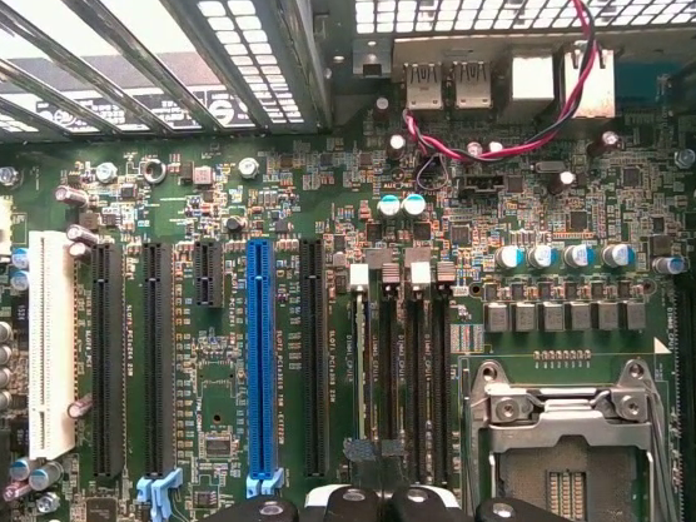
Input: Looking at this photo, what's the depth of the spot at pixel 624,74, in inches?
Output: Roughly 7.2 in from the viewpoint.
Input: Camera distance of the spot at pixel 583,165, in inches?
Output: I'd say 7.6 in.
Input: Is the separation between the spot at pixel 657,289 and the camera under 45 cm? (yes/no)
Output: Yes.
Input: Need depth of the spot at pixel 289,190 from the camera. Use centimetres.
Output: 19.8 cm.
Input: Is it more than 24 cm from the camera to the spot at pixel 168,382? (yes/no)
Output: No.
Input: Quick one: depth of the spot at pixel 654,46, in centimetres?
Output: Somewhere near 16.6 cm.
